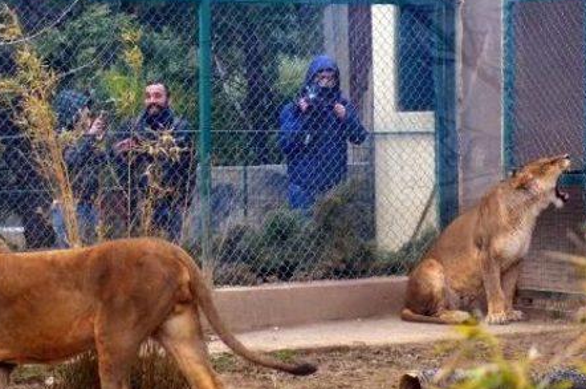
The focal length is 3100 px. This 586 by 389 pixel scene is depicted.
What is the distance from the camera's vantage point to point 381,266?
2505cm

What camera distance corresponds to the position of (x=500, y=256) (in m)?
23.8

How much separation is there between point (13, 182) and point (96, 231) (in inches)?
93.3

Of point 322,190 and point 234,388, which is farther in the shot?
point 322,190

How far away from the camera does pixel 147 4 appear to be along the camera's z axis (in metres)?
23.0

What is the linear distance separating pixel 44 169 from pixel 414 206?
701 centimetres

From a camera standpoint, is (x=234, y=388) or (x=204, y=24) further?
(x=204, y=24)

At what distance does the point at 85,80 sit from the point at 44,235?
4.95 ft

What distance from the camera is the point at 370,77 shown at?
2568 centimetres

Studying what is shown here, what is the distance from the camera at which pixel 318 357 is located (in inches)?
811

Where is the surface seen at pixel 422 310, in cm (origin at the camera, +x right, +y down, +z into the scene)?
(100, 89, 2396)

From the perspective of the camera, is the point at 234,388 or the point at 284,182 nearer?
the point at 234,388

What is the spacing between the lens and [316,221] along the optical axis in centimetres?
2423

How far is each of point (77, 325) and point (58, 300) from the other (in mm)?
175

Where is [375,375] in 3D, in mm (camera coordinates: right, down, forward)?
(515, 1121, 19314)

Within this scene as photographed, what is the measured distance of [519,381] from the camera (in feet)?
18.9

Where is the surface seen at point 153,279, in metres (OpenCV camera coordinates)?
(-0.67, 0.41, 14.86)

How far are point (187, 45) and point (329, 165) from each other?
1.86 metres

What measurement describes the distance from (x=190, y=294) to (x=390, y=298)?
31.4 feet

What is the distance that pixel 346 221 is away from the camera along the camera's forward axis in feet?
80.1

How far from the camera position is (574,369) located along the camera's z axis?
16.7 m
